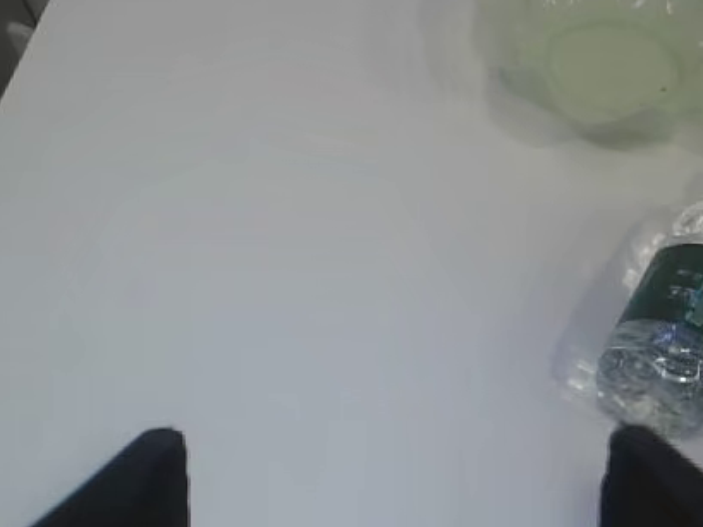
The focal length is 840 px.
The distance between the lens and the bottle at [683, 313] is 39.1 centimetres.
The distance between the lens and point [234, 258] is 48.6 centimetres.
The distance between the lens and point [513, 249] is 48.6 centimetres.
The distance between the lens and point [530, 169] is 52.0 centimetres.
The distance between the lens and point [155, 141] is 53.8 centimetres.
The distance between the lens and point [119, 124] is 54.7 centimetres.
